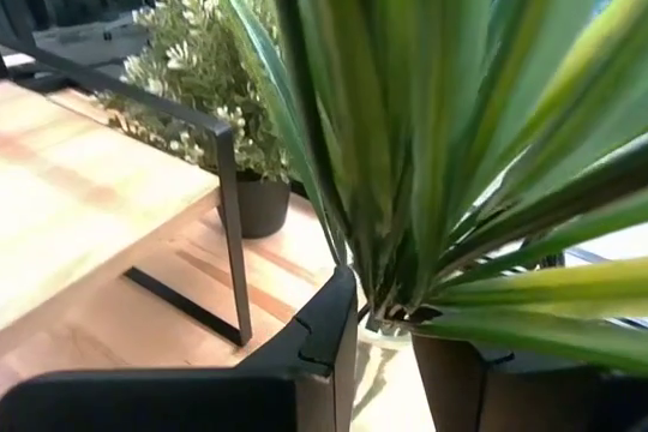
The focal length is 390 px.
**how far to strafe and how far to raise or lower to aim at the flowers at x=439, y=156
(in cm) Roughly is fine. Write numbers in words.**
zero centimetres to the right and four centimetres up

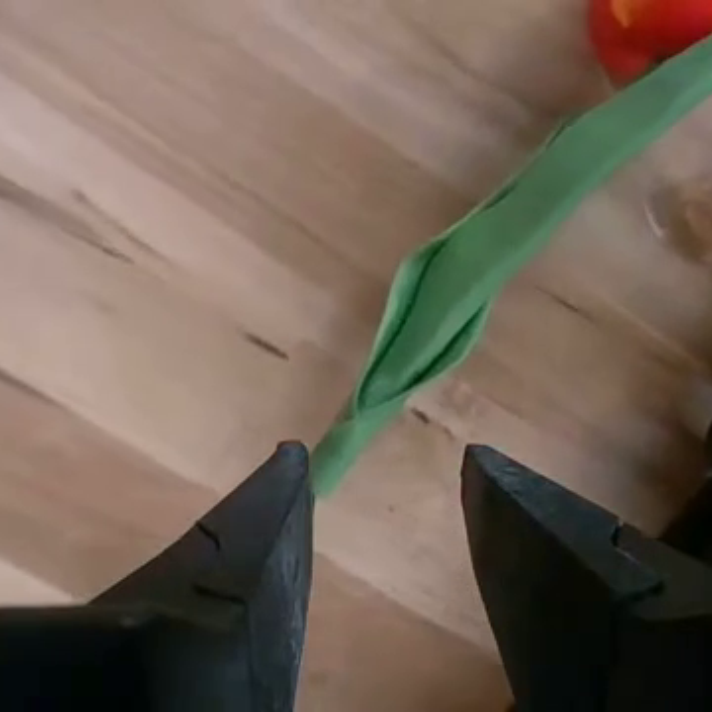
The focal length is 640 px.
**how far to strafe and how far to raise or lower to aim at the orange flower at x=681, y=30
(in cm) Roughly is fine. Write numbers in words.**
four centimetres to the right and seven centimetres up

